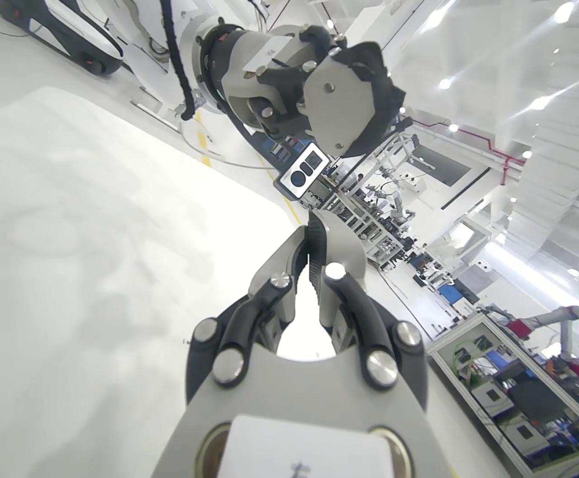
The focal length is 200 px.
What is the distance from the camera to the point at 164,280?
0.241 metres

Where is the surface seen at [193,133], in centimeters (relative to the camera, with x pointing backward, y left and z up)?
(-257.6, 144.8, 115.1)

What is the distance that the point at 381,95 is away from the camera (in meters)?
0.103

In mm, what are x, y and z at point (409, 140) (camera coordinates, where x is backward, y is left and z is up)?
(-3824, -1950, 1580)

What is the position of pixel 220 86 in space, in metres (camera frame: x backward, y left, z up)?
(-0.164, 0.070, 0.111)

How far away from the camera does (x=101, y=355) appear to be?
0.161 meters

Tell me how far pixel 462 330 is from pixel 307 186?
3478 millimetres

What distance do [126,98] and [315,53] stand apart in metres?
2.844

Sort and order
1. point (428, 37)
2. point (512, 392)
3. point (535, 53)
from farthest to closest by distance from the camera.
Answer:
point (428, 37) > point (535, 53) > point (512, 392)

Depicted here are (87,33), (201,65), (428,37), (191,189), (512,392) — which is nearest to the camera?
(201,65)

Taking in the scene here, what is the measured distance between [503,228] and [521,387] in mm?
5567

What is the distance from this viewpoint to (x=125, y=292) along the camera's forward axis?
20.4 cm

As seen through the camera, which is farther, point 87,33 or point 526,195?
point 526,195

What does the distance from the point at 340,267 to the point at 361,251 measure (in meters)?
0.020

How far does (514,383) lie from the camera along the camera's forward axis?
89.79 inches

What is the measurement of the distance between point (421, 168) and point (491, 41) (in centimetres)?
298.6

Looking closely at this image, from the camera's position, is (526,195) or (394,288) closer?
(394,288)

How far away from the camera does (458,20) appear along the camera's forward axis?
426.0 cm

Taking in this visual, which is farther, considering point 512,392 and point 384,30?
point 384,30

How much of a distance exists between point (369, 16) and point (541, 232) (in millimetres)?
7032

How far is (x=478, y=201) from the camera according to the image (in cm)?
603.1

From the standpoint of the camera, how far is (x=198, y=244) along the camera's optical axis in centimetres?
32.5

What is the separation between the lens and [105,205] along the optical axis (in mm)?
259
